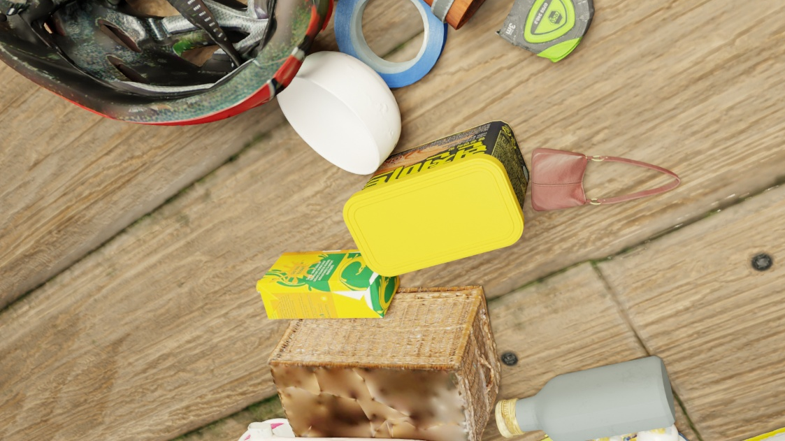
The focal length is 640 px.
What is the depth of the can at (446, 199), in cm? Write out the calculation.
Edges: (350, 234), (528, 174)
Physical size: about 15.3 cm
Apparent size = sqrt((528 - 350)^2 + (234 - 174)^2) = 188 px
Distance = focal length * physical size / apparent size = 640 * 15.3 / 188 = 52.1 cm
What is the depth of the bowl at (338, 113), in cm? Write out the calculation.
Edges: (296, 74), (394, 148)
Physical size: about 9.9 cm
Apparent size = sqrt((394 - 296)^2 + (148 - 74)^2) = 123 px
Distance = focal length * physical size / apparent size = 640 * 9.9 / 123 = 51.5 cm
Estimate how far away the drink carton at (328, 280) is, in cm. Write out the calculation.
Edges: (256, 285), (399, 283)
Physical size: about 13.6 cm
Apparent size = sqrt((399 - 256)^2 + (285 - 283)^2) = 143 px
Distance = focal length * physical size / apparent size = 640 * 13.6 / 143 = 60.9 cm
